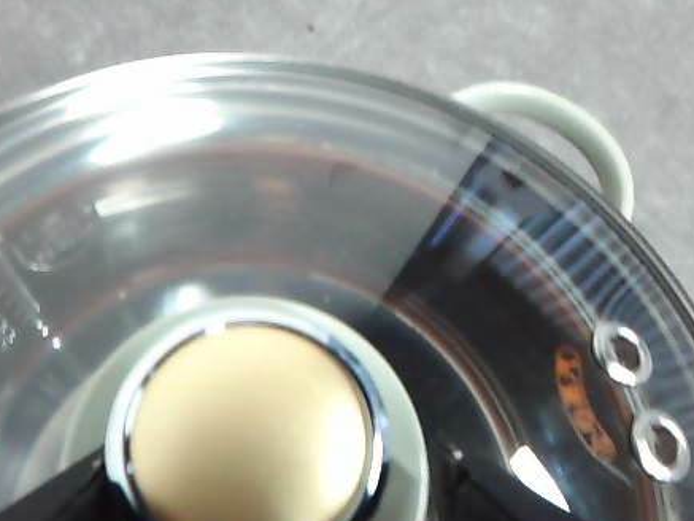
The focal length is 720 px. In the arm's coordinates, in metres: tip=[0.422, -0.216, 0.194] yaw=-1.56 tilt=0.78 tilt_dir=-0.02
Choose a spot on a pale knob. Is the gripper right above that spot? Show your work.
Pale knob: pixel (248, 442)
Spot straight below the gripper: (279, 461)
Offset right in the picture ≈ -0.005 m
Offset up in the picture ≈ -0.001 m
Picture right, in the arm's axes = (cos(yaw), sin(yaw)) = (cos(-1.56), sin(-1.56)) = (0.011, -1.000)
Picture up, in the arm's axes = (-sin(yaw), cos(yaw)) = (1.000, 0.011)
Move = offset right × picture right + offset up × picture up = -0.005 × (0.011, -1.000) + (-0.001) × (1.000, 0.011) = (-0.001, 0.005) m
New position = tip + move = (0.422, -0.216) + (-0.001, 0.005) = (0.421, -0.211) m
Distance to move = √((-0.001)² + 0.005²) = 0.005 m
Lined up (within 0.02 m)? 0.005 < 0.02, so yes
